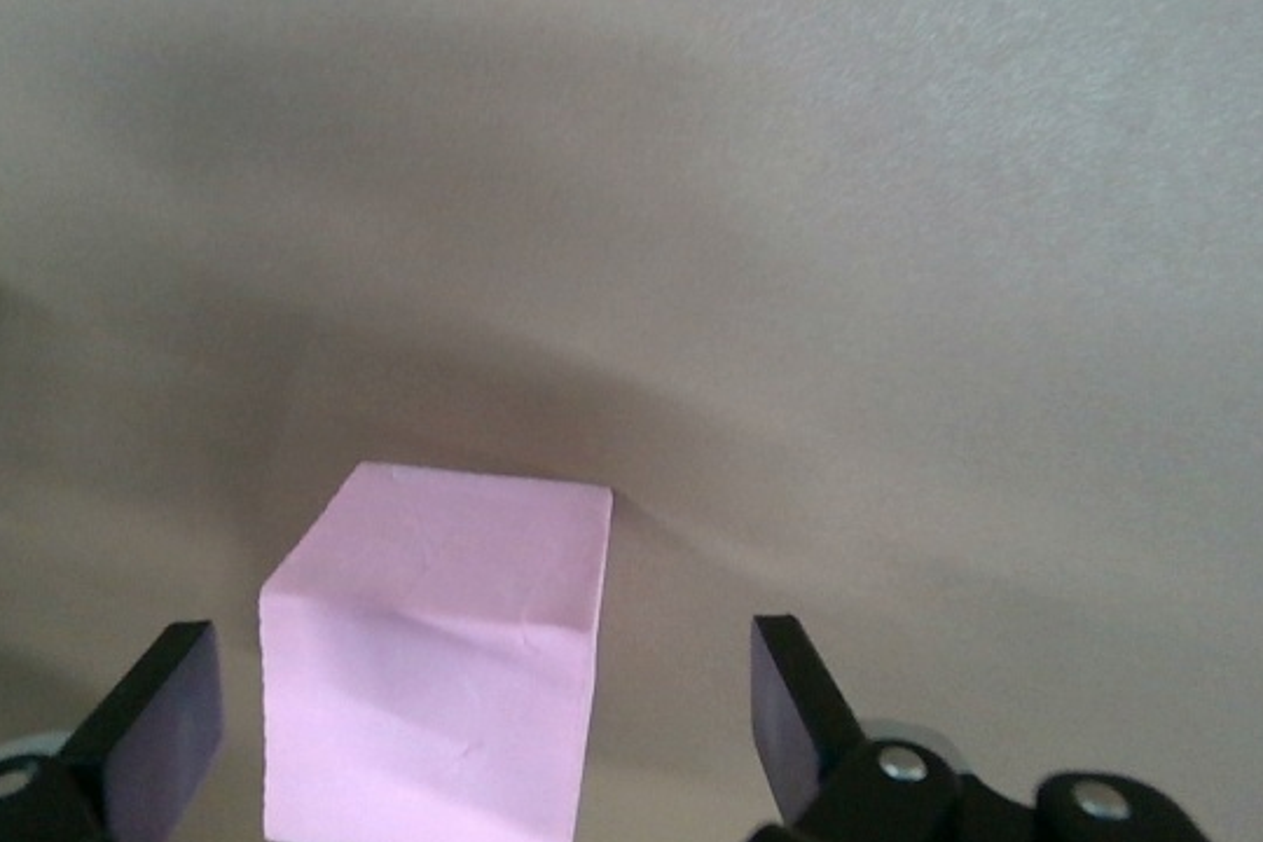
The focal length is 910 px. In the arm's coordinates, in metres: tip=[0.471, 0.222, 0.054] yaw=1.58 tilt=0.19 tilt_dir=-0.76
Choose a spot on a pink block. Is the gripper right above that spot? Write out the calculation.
Pink block: pixel (438, 684)
Where the gripper would land: (488, 630)
Offset right in the picture ≈ -0.007 m
Offset up in the picture ≈ -0.006 m
Picture right, in the arm's axes = (cos(yaw), sin(yaw)) = (cos(1.58), sin(1.58)) = (-0.009, 1.000)
Picture up, in the arm's axes = (-sin(yaw), cos(yaw)) = (-1.000, -0.009)
Move = offset right · picture right + offset up · picture up = -0.007 · (-0.009, 1.000) + (-0.006) · (-1.000, -0.009) = (0.006, -0.007) m
Goal = tip + move = (0.471, 0.222) + (0.006, -0.007) = (0.477, 0.215) m
Distance to move = √(0.006² + (-0.007)²) = 0.009 m
Lined up (within 0.02 m)? 0.009 < 0.02, so yes
